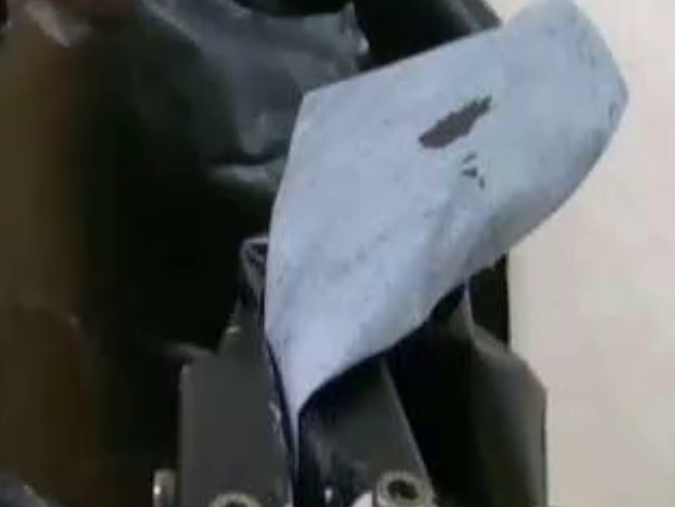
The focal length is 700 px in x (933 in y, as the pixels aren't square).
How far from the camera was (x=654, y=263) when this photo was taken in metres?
0.482

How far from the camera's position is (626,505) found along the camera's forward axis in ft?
1.790

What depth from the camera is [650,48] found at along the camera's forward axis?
17.33 inches

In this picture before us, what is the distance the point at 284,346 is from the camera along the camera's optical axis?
118 mm

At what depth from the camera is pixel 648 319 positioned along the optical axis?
49.6 cm

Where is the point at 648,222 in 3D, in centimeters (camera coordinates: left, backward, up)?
(-18.5, -47.5, 1.3)

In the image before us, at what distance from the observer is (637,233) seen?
1.565 ft

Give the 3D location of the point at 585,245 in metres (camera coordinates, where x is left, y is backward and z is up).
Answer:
(-0.152, -0.482, 0.002)

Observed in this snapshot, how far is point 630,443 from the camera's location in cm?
52.9

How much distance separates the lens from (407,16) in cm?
39.9

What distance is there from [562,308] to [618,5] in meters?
0.146

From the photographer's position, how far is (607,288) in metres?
0.491

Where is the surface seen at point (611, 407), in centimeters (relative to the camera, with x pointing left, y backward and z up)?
(-18.3, -51.9, -8.1)
